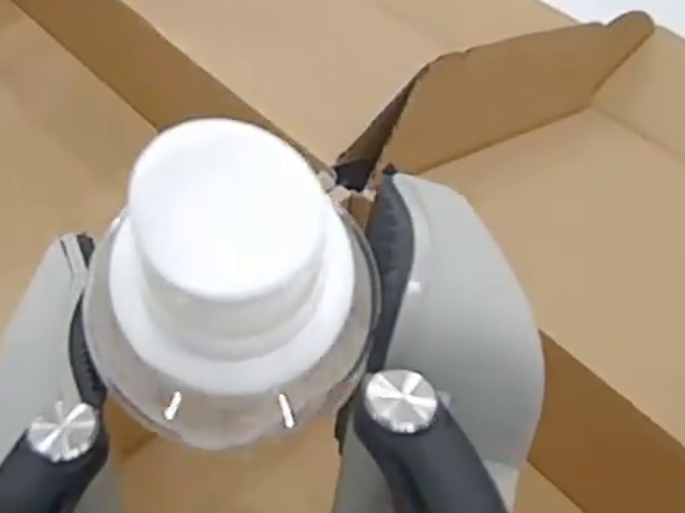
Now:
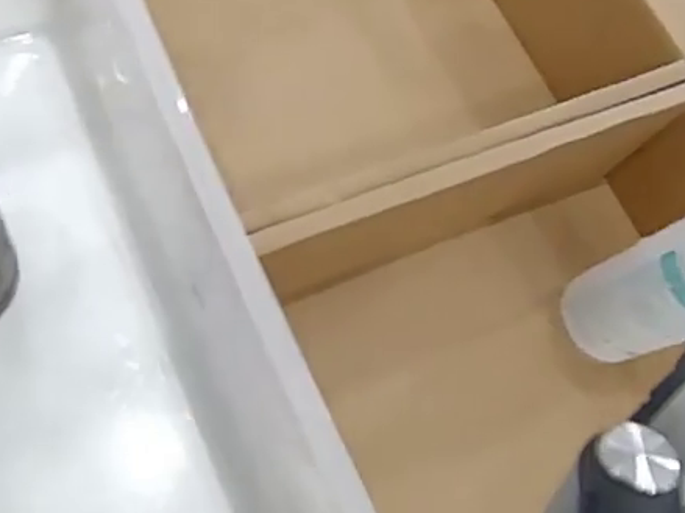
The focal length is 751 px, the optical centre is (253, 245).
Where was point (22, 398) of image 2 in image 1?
out of view
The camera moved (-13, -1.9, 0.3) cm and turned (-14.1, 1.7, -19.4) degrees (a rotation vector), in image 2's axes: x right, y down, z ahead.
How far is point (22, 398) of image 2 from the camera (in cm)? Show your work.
Same point in image 1: out of view, so can't triangulate
Estimated depth: about 27.3 cm
